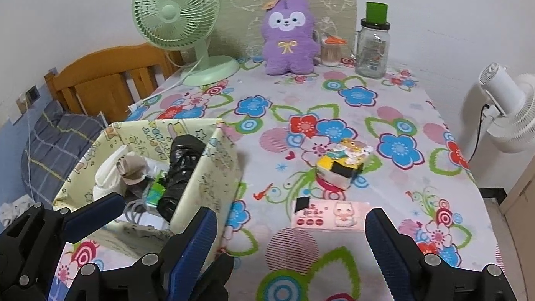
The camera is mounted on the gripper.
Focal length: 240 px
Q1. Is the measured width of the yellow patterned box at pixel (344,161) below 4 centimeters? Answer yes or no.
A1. No

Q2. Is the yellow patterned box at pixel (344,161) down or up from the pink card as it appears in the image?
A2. up

